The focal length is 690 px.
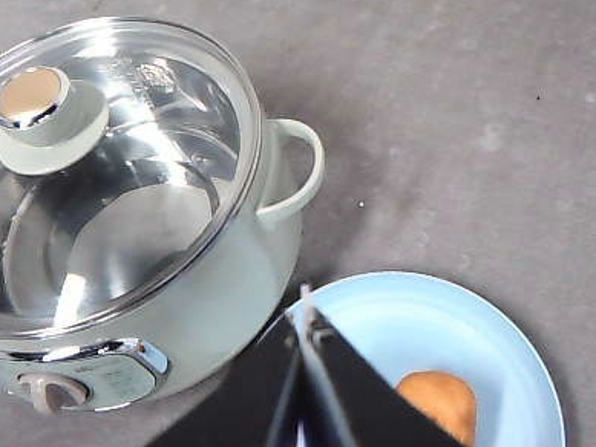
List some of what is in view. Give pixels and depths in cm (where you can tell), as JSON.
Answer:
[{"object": "plate", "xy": [491, 357], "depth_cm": 44.8}, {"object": "lid", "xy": [78, 173]}]

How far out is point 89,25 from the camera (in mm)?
477

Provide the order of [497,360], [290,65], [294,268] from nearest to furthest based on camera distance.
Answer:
[497,360] < [294,268] < [290,65]

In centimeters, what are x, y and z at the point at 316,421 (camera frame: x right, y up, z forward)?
(0.3, -3.0, 10.7)

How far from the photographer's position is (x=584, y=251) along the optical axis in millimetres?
478

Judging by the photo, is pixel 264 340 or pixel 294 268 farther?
pixel 294 268

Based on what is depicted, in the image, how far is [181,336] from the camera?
1.338 ft

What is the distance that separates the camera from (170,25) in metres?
0.470

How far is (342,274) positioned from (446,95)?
0.598 feet

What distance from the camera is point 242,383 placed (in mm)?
99

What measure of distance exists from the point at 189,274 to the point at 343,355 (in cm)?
28.0

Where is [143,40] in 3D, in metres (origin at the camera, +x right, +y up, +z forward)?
(-0.107, 0.127, 0.475)

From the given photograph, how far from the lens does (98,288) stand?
508 millimetres

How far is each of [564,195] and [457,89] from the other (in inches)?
5.11

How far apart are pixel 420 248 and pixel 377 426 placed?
42.4cm

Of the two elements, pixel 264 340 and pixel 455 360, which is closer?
pixel 264 340

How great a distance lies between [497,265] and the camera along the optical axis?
0.486 m

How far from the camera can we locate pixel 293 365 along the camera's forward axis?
0.109 metres
